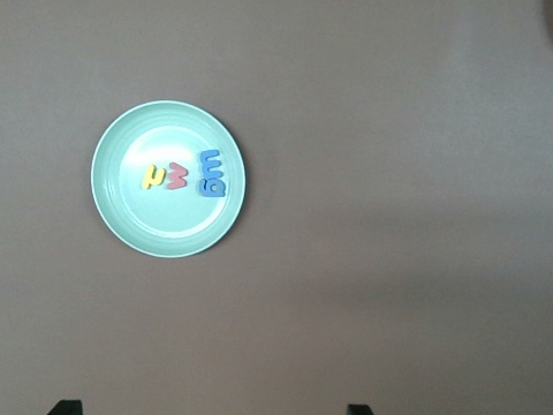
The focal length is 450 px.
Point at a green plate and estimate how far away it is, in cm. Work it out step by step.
Pixel: (142, 217)
Edge pixels: (168, 100), (168, 257)
Span in the image = 257 - 100 = 157 px
Real span ~ 20.0 cm
Distance from the camera = focal length * real span / span in the image = 450 * 20.0 / 157 = 57.3 cm
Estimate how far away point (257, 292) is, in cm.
62.7
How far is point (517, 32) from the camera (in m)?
0.551
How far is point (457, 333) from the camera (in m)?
0.630
